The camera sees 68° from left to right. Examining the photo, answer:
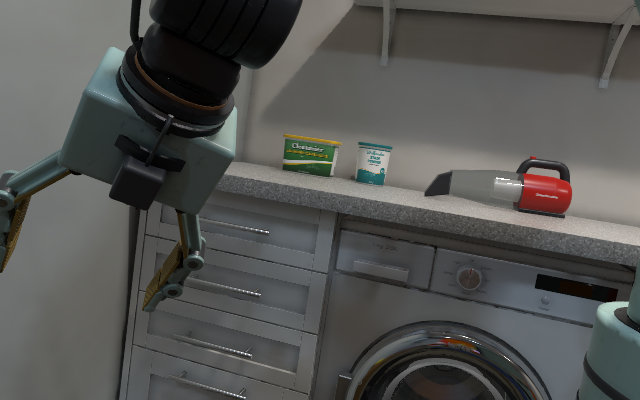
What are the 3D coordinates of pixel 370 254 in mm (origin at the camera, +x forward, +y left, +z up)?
(1060, -113, -122)

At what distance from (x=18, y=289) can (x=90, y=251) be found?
18.4 cm

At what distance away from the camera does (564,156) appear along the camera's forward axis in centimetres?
145.1

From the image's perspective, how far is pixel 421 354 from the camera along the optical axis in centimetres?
100.7

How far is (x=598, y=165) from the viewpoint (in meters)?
1.428

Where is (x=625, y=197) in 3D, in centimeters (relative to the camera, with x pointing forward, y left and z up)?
(141.5, -91.2, 0.7)

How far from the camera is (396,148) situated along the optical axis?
62.21 inches

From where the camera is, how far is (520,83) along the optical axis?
1.470 meters

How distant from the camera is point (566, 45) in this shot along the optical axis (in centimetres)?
143.1

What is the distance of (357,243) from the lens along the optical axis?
3.499 feet

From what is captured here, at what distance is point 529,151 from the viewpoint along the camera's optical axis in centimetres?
147.5

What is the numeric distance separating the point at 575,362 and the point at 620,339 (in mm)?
542

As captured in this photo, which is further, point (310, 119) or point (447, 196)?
point (310, 119)

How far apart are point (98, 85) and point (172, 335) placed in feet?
3.166

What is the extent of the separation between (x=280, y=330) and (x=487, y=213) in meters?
0.544

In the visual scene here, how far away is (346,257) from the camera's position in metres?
1.075

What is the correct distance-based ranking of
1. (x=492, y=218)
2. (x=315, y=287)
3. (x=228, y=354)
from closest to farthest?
(x=492, y=218)
(x=315, y=287)
(x=228, y=354)

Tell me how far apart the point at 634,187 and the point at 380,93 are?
81.7cm

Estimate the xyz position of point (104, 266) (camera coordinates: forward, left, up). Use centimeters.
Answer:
(110.2, 50.1, -15.5)

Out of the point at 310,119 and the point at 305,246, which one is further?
the point at 310,119

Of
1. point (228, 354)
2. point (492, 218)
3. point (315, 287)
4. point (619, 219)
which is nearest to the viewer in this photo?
point (492, 218)

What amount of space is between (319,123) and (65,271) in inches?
36.94

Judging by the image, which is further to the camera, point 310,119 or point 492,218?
point 310,119
